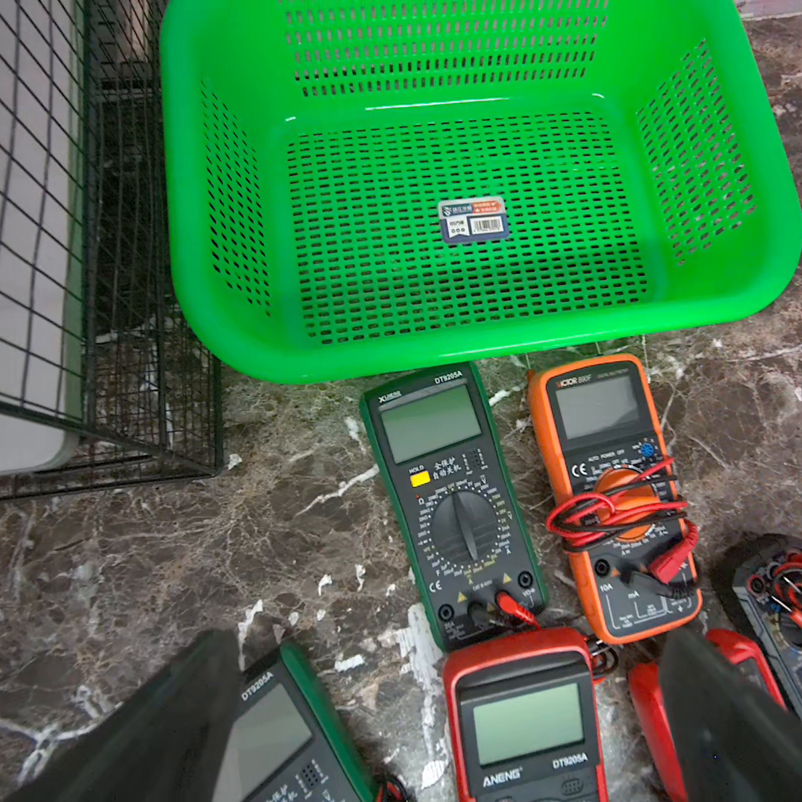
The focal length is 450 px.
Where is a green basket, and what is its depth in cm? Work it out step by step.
Pixel: (479, 347)
Edge pixels: (167, 192), (796, 192)
Apparent size = 796 − 167 = 629 px
Physical size ≈ 37.3 cm
Distance from the camera = focal length × physical size / apparent size = 450 × 37.3 / 629 = 26.7 cm
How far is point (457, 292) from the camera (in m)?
0.348
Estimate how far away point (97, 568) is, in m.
0.295
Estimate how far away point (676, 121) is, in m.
0.341
